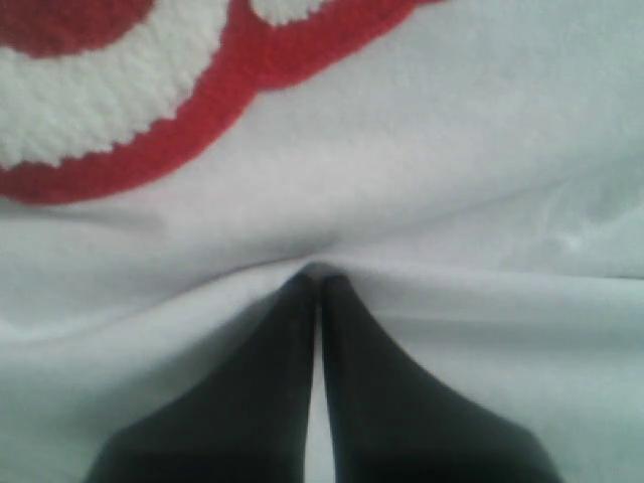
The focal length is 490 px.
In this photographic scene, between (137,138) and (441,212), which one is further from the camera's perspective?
(441,212)

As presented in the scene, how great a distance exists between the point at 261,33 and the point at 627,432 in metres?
0.161

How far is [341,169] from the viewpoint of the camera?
11.0 centimetres

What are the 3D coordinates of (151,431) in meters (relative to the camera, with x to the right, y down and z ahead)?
(-0.021, 0.026, 0.061)

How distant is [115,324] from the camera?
4.17 inches

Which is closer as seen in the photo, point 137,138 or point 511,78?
point 137,138

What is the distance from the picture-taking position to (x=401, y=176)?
0.114 meters

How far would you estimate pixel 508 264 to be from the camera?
0.132m

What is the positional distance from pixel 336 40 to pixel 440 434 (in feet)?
0.235

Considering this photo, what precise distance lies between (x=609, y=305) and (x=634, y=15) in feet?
0.250

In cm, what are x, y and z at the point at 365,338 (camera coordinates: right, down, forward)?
(0.8, 2.1, 8.9)

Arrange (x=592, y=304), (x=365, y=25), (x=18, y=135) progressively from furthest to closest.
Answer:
(x=592, y=304) → (x=365, y=25) → (x=18, y=135)

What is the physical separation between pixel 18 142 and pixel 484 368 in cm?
12.7

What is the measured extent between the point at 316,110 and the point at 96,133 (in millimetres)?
45

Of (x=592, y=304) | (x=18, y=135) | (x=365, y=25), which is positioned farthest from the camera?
(x=592, y=304)

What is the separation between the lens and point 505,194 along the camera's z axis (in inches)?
4.93

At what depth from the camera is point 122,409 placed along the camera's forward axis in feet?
0.366

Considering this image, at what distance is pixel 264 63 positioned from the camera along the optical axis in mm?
93

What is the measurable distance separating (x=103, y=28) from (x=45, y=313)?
0.059m

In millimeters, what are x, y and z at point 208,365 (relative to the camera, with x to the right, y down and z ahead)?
(-26, 34, 115)

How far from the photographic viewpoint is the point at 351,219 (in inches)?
4.44

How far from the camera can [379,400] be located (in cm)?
6.9

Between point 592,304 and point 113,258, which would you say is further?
point 592,304
